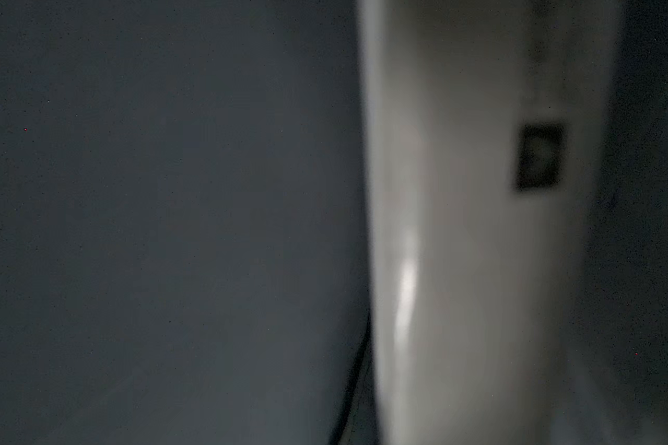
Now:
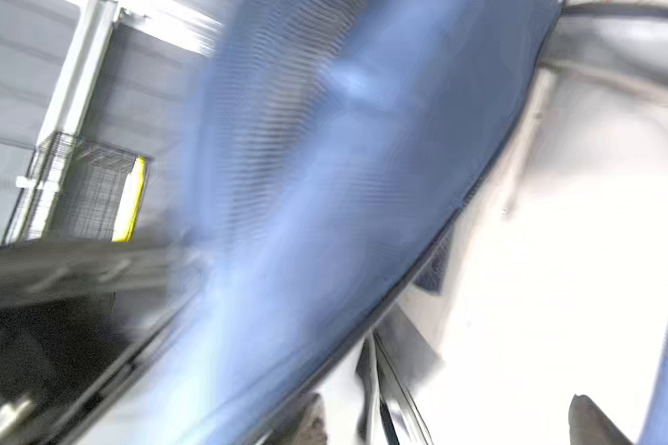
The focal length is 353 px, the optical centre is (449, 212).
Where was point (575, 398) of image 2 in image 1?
moved
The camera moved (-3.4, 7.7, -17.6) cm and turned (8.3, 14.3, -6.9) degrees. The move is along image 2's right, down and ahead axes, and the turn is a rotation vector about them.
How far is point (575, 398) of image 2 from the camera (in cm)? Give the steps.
Match in image 1: it moved, so can't triangulate
Estimated depth ~ 9.4 cm
